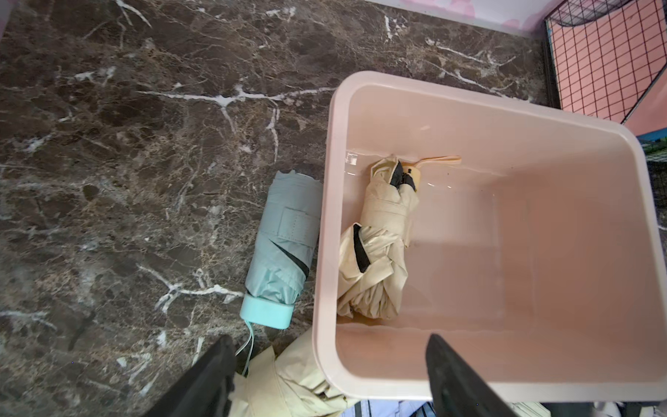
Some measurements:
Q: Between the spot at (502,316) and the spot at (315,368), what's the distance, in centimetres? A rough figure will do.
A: Roughly 25 cm in a straight line.
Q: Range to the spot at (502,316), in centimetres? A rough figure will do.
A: That's 32 cm.
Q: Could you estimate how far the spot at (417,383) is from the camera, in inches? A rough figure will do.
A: I'd say 6 in.
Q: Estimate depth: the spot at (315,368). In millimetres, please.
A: Roughly 231 mm from the viewpoint.
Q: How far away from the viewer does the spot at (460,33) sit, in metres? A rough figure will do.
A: Looks like 0.41 m.
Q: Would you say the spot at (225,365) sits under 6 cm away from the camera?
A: No.
